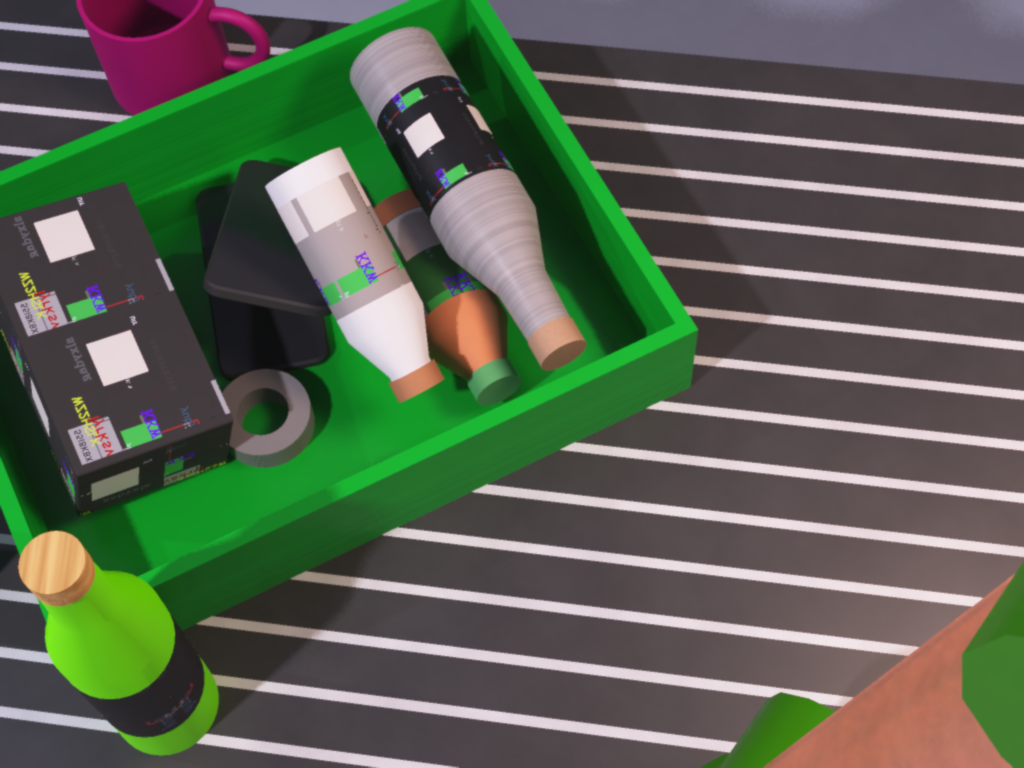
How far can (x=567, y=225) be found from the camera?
107.8 centimetres

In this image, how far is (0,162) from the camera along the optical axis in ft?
3.677

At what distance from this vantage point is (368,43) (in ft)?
3.530

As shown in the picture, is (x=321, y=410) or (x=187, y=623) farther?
(x=321, y=410)

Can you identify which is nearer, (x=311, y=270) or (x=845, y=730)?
(x=845, y=730)

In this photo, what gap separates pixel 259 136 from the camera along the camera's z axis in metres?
1.102

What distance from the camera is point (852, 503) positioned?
987 millimetres

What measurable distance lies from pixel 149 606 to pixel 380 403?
251mm

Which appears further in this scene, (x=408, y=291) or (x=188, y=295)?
(x=188, y=295)

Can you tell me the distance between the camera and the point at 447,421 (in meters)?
1.018

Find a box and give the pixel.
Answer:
(107, 350)

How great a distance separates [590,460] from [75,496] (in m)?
0.305

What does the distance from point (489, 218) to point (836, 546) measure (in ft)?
0.925

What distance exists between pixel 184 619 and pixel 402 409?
184 mm

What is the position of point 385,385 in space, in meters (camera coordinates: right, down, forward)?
(-0.079, 0.001, 1.031)

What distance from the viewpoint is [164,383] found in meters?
0.949

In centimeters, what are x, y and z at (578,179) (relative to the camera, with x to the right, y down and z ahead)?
(4.1, -12.7, 102.0)

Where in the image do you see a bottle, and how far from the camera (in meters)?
(357, 269), 0.935 meters

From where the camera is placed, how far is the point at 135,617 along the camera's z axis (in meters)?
0.801
